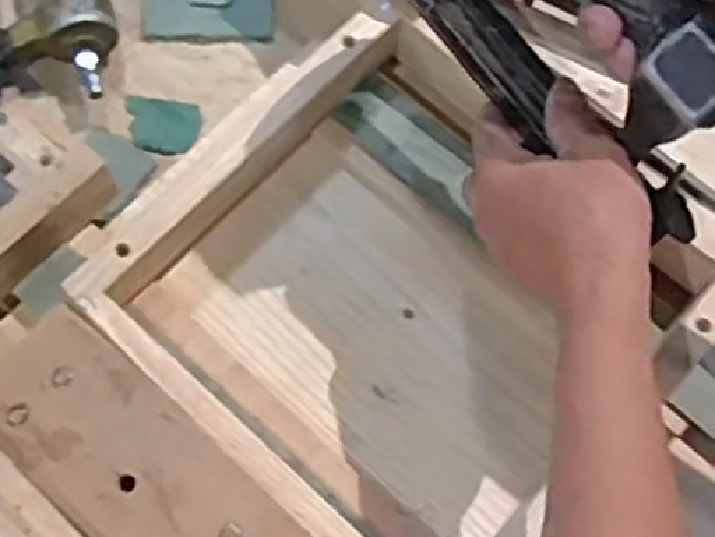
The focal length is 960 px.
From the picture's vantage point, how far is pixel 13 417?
506 millimetres

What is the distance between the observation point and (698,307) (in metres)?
0.56

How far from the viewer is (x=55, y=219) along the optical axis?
557mm

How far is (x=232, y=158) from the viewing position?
0.57 m

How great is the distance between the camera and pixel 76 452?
1.633 feet

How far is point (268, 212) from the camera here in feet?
2.03

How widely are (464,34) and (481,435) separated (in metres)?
0.23

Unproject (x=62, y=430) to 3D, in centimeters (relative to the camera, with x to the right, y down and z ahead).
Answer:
(-15.6, 8.6, 50.2)

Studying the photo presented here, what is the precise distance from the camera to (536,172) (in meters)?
0.47

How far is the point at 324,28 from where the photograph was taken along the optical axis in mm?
673

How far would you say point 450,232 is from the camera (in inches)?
24.04

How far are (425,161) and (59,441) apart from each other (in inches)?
11.12

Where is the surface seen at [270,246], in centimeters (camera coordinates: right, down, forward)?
(-5.6, -1.4, 60.7)

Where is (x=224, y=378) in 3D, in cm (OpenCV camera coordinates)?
(-8.0, 6.5, 56.7)

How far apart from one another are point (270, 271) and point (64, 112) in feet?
0.61

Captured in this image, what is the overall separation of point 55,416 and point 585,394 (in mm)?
275
